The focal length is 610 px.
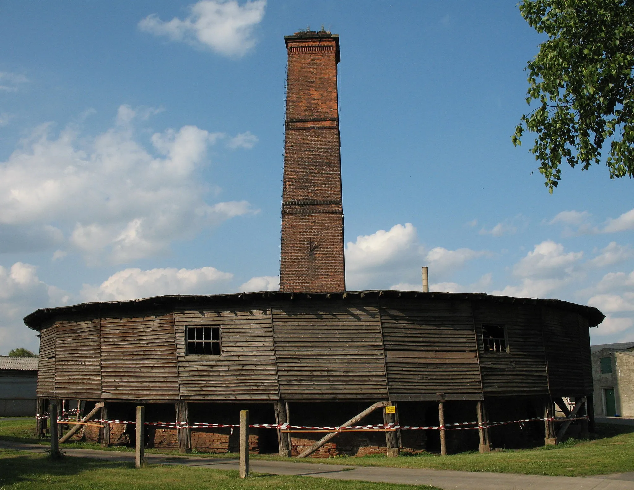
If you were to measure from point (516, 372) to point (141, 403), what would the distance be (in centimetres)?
1253

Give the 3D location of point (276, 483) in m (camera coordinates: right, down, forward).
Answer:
(-0.74, 4.39, 11.18)

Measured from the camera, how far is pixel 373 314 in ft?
61.7

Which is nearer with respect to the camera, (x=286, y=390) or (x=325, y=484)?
(x=325, y=484)

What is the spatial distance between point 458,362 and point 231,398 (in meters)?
7.14

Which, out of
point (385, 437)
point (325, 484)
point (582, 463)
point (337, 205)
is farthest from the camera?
point (337, 205)

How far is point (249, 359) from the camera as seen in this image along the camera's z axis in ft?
61.6

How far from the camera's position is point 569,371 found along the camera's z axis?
2200 centimetres

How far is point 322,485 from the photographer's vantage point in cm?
1105

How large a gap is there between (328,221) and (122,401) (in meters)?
9.82

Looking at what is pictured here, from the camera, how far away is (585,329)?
25.2 metres

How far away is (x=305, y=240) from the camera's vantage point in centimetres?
2347

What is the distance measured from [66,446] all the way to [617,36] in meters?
19.4

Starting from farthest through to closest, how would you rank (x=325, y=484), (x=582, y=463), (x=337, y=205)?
(x=337, y=205)
(x=582, y=463)
(x=325, y=484)

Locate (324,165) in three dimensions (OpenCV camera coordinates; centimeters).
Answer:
(31, -317, 2420)

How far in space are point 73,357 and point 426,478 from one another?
14633 millimetres

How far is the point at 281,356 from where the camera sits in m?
18.6

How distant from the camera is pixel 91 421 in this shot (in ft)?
68.1

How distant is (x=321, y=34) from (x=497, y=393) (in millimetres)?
16118

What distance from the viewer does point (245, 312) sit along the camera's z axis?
1906 centimetres

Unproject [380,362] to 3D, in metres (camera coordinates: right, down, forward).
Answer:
(1.93, 3.57, 18.47)

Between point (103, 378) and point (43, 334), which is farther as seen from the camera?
point (43, 334)
